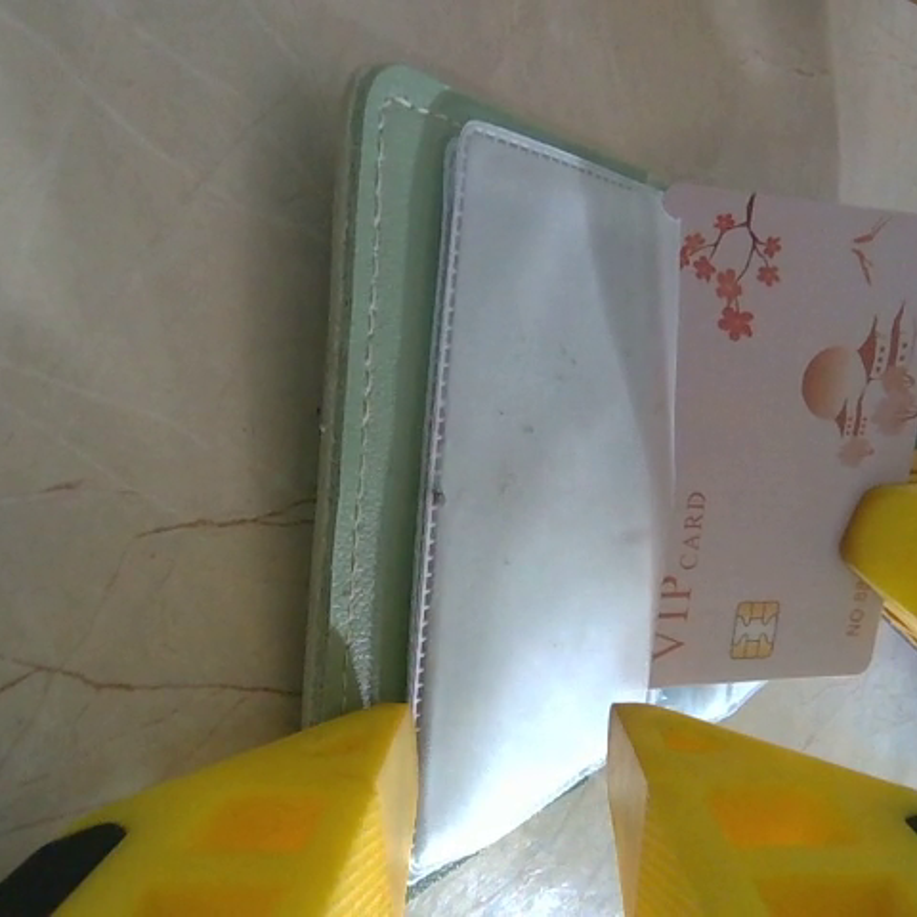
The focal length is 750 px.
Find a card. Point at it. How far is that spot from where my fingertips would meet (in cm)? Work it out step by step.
Where the fingertips would meet: at (511, 744), depth ≈ 9.3 cm
Card: at (807, 297), depth ≈ 12.3 cm
Forward = object depth - fingertip depth = 12.3 - 9.3 = 3.0 cm
Right of the fingertips ≈ 4.9 cm
Down from the fingertips ≈ -6.2 cm
Straight-line distance = √(forward² + right² + down²) = √(3.0² + 4.9² + (-6.2)²) = 8.5 cm
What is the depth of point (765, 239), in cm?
11.9
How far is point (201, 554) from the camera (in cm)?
7.9
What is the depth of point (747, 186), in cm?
14.8
